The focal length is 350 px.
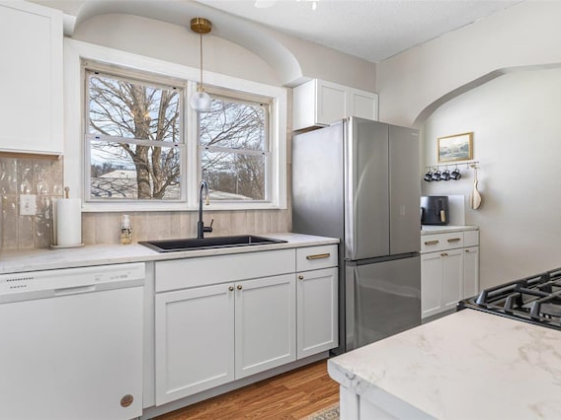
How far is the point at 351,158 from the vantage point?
101 inches

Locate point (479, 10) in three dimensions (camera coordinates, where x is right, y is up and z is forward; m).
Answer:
(1.48, 1.49, 2.60)

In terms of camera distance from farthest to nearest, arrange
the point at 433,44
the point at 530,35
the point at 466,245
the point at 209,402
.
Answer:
1. the point at 466,245
2. the point at 433,44
3. the point at 530,35
4. the point at 209,402

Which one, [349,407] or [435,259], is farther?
[435,259]

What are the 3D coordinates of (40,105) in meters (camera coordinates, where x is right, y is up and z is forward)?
(-1.28, 0.55, 1.81)

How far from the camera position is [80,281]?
162 cm

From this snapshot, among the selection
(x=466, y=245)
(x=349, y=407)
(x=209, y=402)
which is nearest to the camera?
(x=349, y=407)

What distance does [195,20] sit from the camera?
8.17 feet

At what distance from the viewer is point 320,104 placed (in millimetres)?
2976

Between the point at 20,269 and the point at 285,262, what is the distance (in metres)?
1.45

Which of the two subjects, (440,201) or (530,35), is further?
(440,201)

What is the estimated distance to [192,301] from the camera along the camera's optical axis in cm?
197

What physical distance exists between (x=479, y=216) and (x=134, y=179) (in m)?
3.51

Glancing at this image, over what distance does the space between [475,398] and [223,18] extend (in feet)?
8.85

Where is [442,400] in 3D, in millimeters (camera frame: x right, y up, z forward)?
(243, -286, 520)

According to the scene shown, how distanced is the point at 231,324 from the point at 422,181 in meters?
3.28

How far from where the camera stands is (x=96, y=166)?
2333 mm

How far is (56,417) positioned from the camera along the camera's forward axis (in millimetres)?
1575

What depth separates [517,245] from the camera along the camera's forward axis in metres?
3.53

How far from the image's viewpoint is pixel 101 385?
5.51 feet

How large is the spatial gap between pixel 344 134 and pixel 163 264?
1.60 metres

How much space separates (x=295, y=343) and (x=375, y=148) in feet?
5.13

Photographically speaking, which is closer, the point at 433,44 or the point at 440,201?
the point at 433,44
